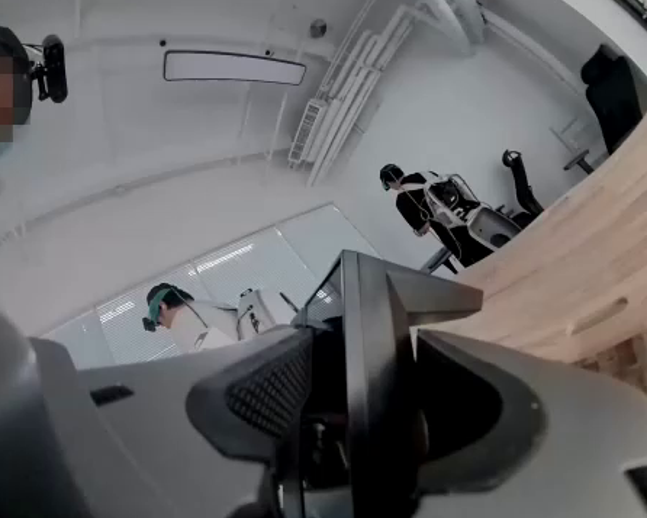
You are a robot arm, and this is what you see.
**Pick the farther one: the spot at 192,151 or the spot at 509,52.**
spot at 192,151

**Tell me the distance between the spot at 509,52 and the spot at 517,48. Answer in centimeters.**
9

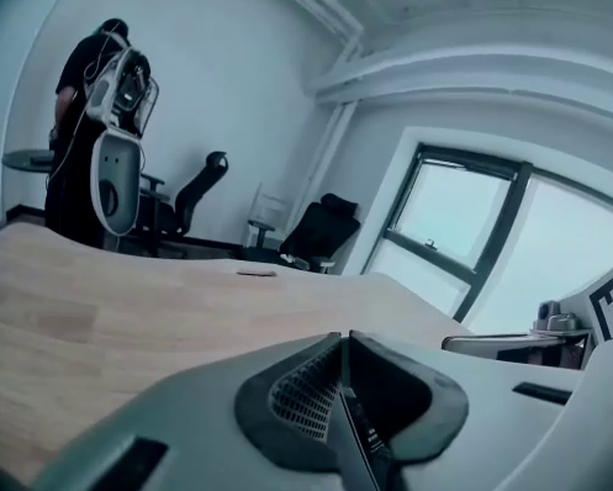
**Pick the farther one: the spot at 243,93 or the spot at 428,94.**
spot at 243,93

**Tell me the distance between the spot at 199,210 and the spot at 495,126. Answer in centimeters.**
256

